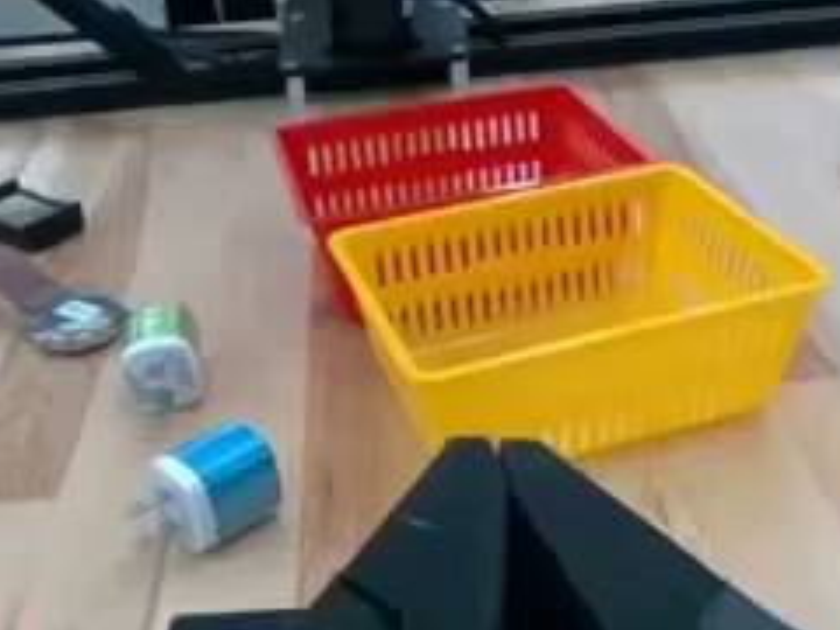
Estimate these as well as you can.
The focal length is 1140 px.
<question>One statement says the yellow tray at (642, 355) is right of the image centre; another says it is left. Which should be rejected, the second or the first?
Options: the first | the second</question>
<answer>the second</answer>
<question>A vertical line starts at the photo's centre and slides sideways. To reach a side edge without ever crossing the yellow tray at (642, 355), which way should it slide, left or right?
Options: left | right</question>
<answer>left</answer>
